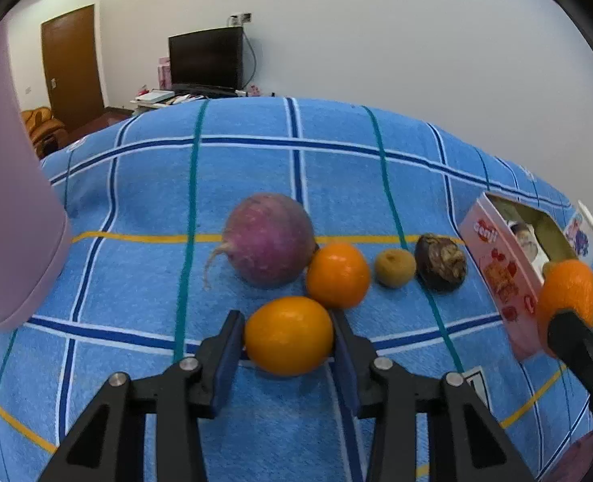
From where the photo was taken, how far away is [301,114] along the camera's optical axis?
0.20 m

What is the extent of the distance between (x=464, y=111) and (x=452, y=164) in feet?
3.45

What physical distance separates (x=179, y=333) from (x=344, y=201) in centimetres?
14.8

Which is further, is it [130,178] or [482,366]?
[130,178]

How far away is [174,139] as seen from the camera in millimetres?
172

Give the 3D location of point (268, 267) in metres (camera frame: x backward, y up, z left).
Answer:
(-0.119, -0.013, 0.014)

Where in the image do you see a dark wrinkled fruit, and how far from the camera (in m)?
[441, 267], 0.144 m

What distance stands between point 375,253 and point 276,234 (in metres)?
0.09

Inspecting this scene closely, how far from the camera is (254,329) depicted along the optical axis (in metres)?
0.10

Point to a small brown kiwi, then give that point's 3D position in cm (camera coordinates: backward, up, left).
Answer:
(395, 267), at (-14.3, -1.6, -6.1)

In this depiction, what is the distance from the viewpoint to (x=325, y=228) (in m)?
0.18

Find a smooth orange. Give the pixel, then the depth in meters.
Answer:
(289, 335), 0.093 meters

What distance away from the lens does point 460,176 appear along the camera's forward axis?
221mm

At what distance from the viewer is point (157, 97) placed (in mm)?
1469

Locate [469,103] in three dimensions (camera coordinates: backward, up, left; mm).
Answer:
(-814, 660, -823)

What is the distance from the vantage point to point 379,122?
21.1cm

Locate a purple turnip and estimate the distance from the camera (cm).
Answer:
[269,239], 11.6 cm

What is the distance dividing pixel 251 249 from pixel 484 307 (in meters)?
0.18

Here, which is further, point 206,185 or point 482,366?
point 206,185

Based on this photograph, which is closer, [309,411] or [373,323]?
[309,411]

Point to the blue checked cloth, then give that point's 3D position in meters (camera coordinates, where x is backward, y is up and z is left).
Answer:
(252, 161), at (-0.182, 0.062, 0.033)

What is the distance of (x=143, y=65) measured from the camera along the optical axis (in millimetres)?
1761
